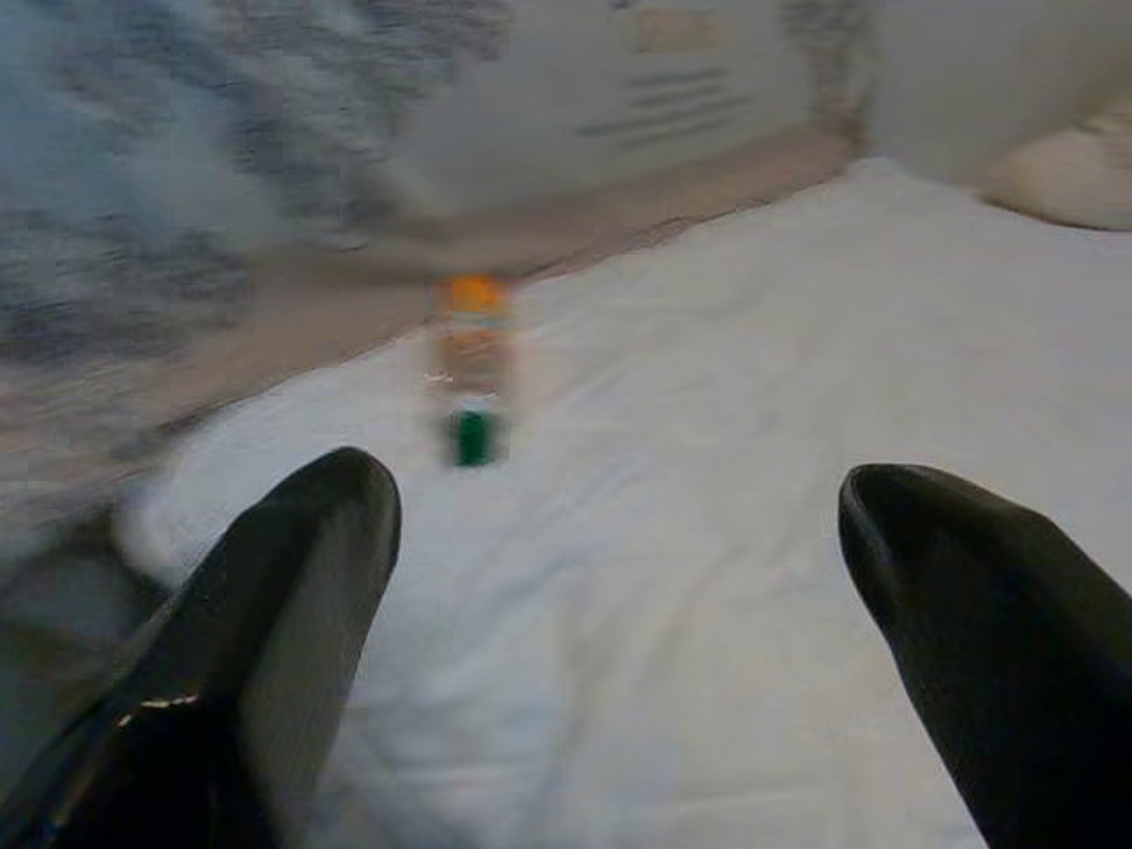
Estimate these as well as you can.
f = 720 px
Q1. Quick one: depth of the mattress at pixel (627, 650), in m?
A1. 0.333 m

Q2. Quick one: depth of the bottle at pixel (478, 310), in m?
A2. 0.514 m

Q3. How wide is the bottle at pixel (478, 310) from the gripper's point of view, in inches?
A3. 1.8 in

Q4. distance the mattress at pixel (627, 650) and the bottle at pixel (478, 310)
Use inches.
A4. 10.8 in

